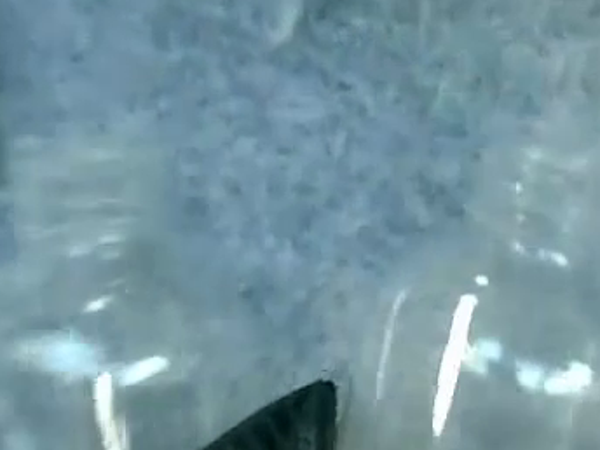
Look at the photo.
What's the depth of point (199,388) in this frame?
A) 240 millimeters B) 138 millimeters C) 419 millimeters D) 730 millimeters
B
What's the range from the camera to point (503,175)?
A) 44 millimeters B) 120 millimeters C) 72 millimeters D) 197 millimeters
B
Which one is more distant from the lens: point (30,370) or point (370,28)?
A) point (370,28) B) point (30,370)
B
From the camera, how far is point (129,7)?
A) 529 millimeters B) 253 millimeters C) 121 millimeters
C
What is the distance between the camera and point (6,109)?
A) 128 millimeters B) 69 millimeters
A
Guess how far point (532,208) is from the lens.
A) 68 millimeters B) 120 millimeters
B
